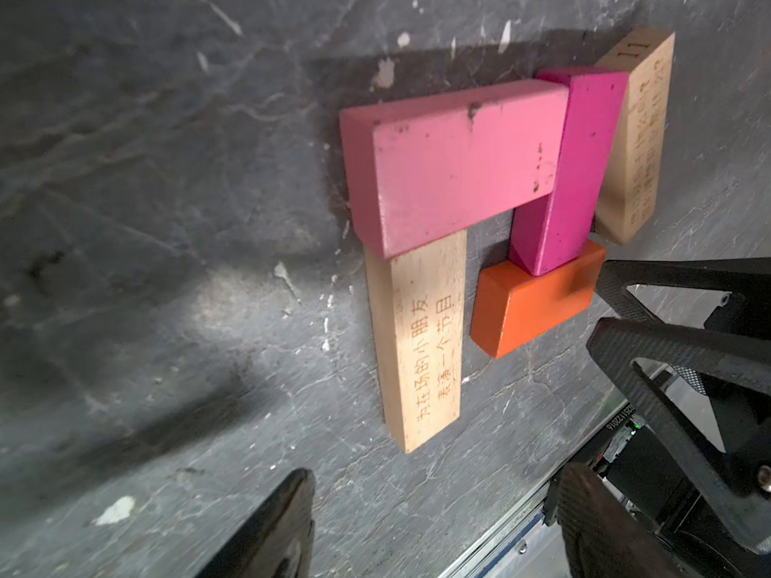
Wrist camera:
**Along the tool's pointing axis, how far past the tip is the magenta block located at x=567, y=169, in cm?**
5.6 cm.

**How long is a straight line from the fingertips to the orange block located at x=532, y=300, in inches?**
2.7 in.

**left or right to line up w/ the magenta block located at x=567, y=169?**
Right.

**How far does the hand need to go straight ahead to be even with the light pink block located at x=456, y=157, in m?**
0.027 m.

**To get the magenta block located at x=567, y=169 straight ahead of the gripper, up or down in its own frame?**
Up.

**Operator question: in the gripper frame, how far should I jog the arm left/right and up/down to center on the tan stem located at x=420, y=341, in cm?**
0.5 cm to the left; 2.4 cm up.

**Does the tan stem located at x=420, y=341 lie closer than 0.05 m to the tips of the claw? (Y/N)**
Y.

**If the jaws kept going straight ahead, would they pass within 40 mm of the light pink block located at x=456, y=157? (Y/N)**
N.

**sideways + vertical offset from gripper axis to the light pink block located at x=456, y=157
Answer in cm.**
0.4 cm to the right; 7.2 cm up.

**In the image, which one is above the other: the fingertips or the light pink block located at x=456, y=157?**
The light pink block located at x=456, y=157.

